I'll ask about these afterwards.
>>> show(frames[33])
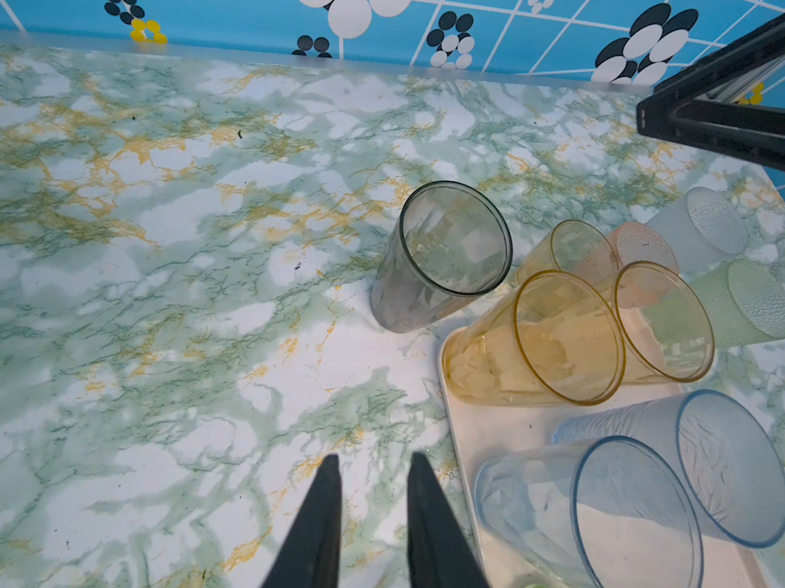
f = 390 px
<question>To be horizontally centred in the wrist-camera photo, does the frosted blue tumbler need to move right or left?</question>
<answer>Left.</answer>
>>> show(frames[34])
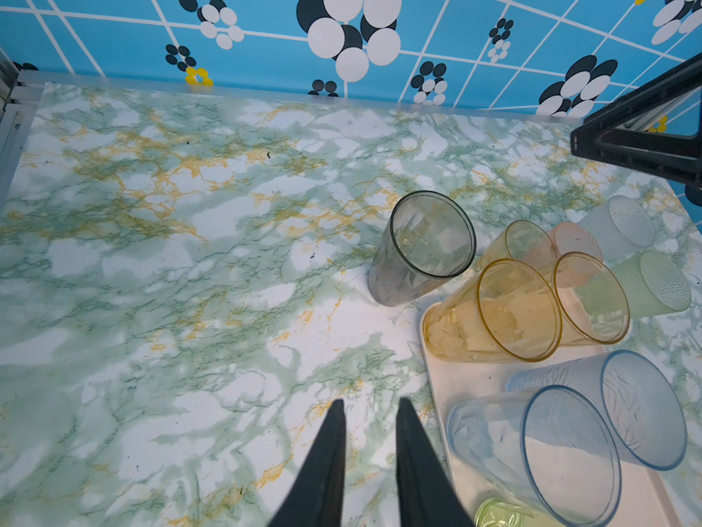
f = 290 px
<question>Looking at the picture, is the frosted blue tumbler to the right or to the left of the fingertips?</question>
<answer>Right.</answer>
